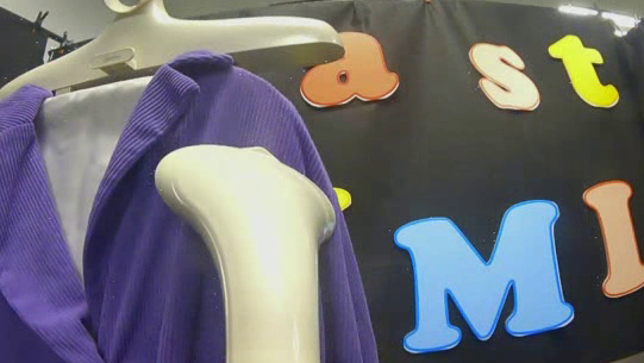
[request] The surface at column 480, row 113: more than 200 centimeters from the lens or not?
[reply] No.
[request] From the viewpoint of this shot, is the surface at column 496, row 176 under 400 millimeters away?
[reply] No.
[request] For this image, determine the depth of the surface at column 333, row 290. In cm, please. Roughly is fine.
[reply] Its depth is about 24 centimeters.
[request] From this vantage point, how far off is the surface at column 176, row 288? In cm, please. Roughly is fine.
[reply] Depth: 21 centimeters.
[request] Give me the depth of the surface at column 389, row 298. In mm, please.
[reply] Roughly 714 millimeters from the viewpoint.
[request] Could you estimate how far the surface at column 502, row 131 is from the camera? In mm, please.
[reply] Estimated at 816 millimeters.
